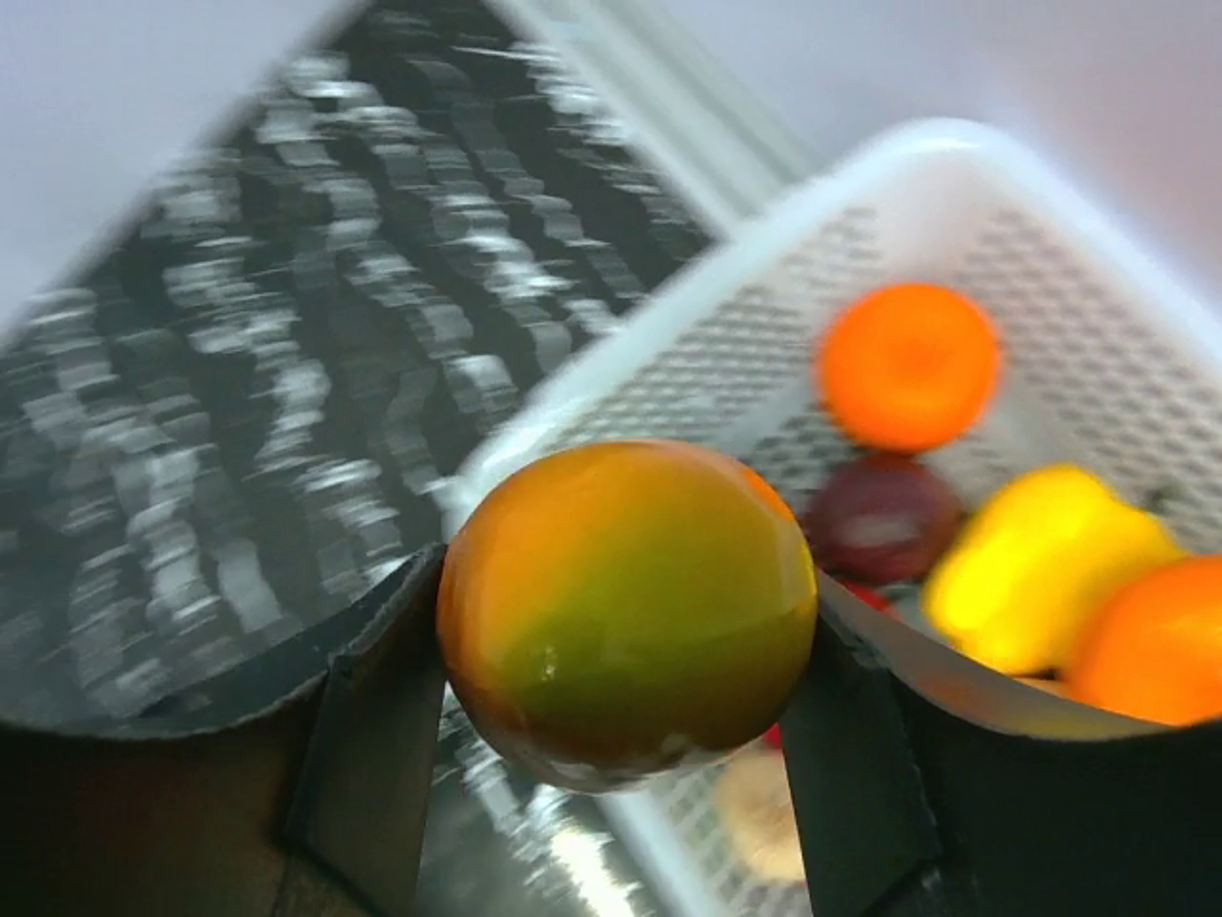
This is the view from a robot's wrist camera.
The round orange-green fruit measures 6 centimeters across.
